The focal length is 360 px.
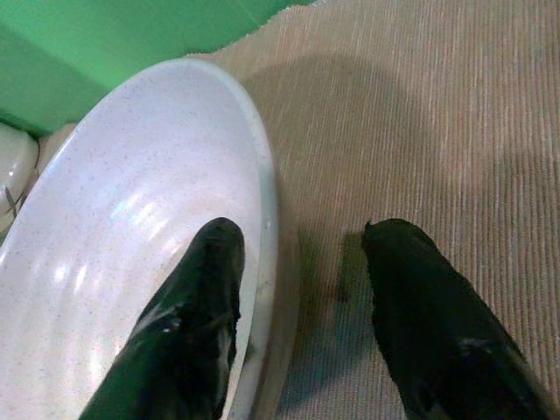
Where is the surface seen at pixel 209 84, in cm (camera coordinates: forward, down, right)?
(12.2, -4.2, -2.4)

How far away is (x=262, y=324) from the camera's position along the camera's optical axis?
7.0 centimetres

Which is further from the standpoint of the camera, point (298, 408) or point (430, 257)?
point (298, 408)

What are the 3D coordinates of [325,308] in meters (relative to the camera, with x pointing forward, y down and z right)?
(0.109, 0.031, 0.015)

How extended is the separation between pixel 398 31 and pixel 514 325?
114mm

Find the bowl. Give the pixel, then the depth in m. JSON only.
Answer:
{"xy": [132, 290], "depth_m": 0.176}

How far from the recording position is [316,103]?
0.501 feet

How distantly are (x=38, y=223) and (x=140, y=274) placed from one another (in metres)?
0.05

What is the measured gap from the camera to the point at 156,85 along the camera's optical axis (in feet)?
0.49

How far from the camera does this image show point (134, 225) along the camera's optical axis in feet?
0.59

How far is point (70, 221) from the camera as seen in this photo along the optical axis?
0.18m

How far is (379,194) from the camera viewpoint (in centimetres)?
11.7

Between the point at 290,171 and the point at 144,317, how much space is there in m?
0.09

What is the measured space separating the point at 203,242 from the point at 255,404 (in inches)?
1.39

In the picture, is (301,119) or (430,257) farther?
(301,119)

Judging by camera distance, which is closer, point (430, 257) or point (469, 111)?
point (430, 257)

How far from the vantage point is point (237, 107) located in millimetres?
105

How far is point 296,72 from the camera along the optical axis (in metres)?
0.17
